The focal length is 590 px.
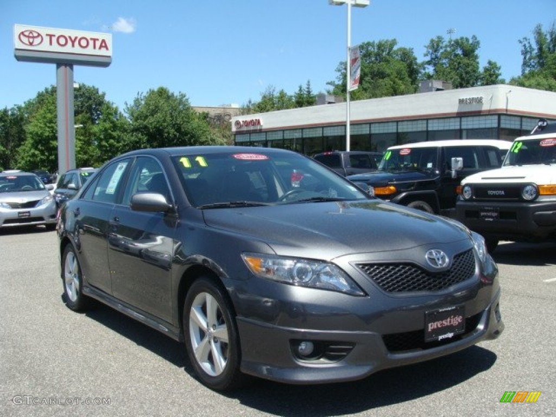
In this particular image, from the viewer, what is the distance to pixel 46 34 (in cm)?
3475

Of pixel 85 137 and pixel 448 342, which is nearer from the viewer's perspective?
pixel 448 342

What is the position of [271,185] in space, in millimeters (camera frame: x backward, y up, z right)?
(-4934, 187, -52)

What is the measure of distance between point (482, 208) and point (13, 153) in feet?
262

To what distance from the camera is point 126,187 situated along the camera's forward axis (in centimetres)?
550

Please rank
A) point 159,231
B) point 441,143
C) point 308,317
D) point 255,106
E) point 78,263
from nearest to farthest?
1. point 308,317
2. point 159,231
3. point 78,263
4. point 441,143
5. point 255,106

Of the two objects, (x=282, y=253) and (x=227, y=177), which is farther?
(x=227, y=177)

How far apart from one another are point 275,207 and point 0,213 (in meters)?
12.2

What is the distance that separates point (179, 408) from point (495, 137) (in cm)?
2649

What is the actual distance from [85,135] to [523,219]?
213ft

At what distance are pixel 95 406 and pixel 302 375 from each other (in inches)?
56.6

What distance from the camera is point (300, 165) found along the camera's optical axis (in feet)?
17.9

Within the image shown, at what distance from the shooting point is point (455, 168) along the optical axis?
11.0 meters

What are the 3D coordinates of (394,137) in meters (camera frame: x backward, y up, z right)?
(-32.84, 3.92, 6.45)

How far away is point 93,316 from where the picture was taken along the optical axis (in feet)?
20.6

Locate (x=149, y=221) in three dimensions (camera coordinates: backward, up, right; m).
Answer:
(-4.77, -0.10, -1.04)

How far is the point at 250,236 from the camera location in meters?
3.80

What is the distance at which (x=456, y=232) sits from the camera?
165 inches

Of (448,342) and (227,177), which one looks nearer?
(448,342)

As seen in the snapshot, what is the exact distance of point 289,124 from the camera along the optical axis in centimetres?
4003

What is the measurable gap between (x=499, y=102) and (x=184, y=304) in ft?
84.6

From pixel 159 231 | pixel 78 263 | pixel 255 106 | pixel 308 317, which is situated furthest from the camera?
pixel 255 106

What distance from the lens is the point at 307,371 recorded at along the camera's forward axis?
3434 millimetres
